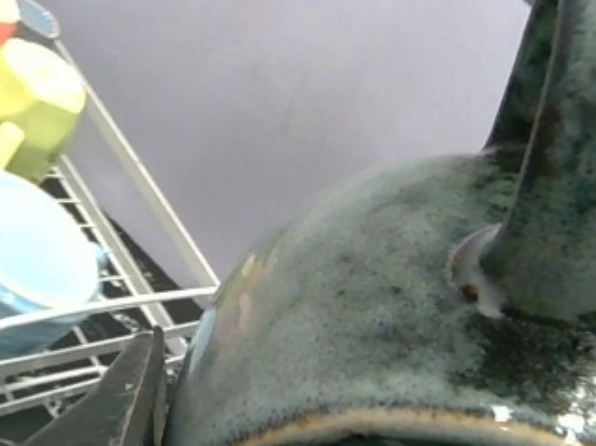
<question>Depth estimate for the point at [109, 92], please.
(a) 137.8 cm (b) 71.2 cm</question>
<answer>(b)</answer>
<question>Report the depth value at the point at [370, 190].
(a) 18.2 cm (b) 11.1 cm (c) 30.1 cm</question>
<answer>(b)</answer>
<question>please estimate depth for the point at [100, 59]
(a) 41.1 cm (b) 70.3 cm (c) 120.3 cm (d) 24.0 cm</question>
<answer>(b)</answer>
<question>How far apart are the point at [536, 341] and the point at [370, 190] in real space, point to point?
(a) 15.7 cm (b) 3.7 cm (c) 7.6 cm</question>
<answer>(b)</answer>
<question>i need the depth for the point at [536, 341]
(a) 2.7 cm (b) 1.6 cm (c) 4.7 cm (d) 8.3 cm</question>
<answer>(d)</answer>
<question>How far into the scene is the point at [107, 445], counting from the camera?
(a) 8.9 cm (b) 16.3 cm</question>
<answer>(a)</answer>
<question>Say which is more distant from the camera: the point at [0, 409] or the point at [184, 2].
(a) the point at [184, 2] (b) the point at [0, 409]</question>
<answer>(a)</answer>
